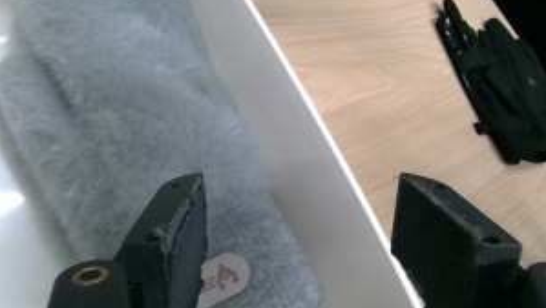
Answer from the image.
Query: Which one is farther, camera-wise: the point at 256,179 or the point at 475,13?
Result: The point at 475,13
Query: Find the depth of the point at 225,11.
Result: 7.7 inches
Query: The point at 534,117: more than 11 inches from the lens or not? Return a boolean.
Result: True
Query: Give an estimate of the distance between the point at 256,179 and the point at 475,13.
Result: 19.6 inches
Query: Please determine how far apart the point at 369,287 and the point at 291,41 are.
Result: 9.2 inches
Query: From the camera, how far is the point at 369,287?
Result: 6.5 inches
Query: At what distance from the camera does the point at 291,41 appear?
Result: 13.5 inches
Query: Estimate how far from the lens the point at 340,248 is.
Result: 6.9 inches
